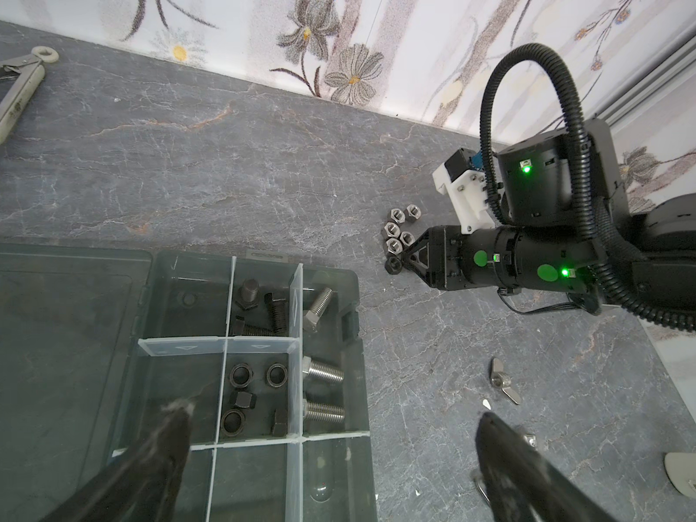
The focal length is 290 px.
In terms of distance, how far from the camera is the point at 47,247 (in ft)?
0.859

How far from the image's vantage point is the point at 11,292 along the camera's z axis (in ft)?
0.784

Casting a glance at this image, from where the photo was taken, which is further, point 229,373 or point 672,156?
point 672,156

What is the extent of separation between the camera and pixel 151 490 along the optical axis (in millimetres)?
76

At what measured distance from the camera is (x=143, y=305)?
0.236 m

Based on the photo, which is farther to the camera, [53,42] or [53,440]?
[53,42]

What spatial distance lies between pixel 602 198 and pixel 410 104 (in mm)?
471

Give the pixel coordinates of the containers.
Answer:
[357, 279]

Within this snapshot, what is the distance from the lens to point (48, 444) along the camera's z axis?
0.698 feet

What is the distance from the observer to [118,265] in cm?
27.8

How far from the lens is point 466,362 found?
0.389 meters

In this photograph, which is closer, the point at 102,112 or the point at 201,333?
the point at 201,333

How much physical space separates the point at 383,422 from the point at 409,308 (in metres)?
0.134

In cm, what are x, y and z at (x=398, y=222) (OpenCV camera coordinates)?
(7.3, -5.3, 43.4)

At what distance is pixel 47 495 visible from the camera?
20.3cm

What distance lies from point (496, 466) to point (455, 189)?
11.61 inches

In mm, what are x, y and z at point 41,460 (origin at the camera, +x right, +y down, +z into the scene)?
(-230, 139, 208)

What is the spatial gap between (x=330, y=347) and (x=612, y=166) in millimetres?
277
